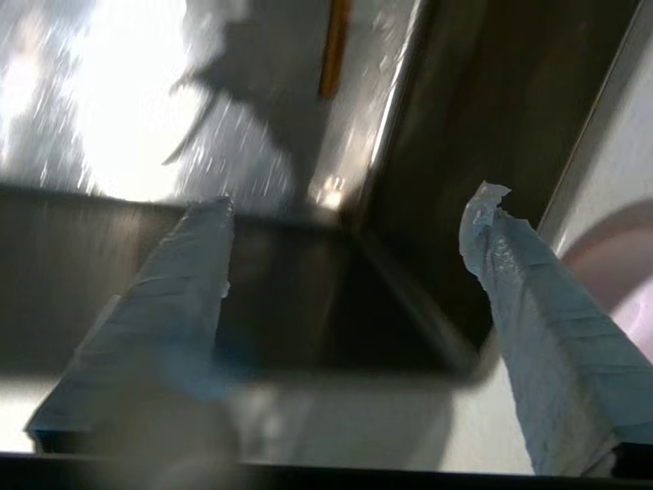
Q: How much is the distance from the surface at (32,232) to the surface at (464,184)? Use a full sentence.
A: Measured in 3D, the distance from the surface at (32,232) to the surface at (464,184) is 0.317 m.
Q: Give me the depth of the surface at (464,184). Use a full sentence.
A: The camera sees the surface at (464,184) at a depth of 0.333 m.
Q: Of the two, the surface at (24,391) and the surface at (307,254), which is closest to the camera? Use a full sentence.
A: Of the two, the surface at (24,391) and the surface at (307,254), the one nearest the camera is the surface at (24,391).
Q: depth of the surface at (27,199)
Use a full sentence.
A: The surface at (27,199) sits 0.340 m from the camera.
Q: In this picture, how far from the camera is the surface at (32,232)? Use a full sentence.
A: Seen from the camera, the surface at (32,232) lies at a depth of 0.302 m.
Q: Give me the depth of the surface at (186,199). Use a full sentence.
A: The surface at (186,199) has a depth from the camera of 0.400 m.
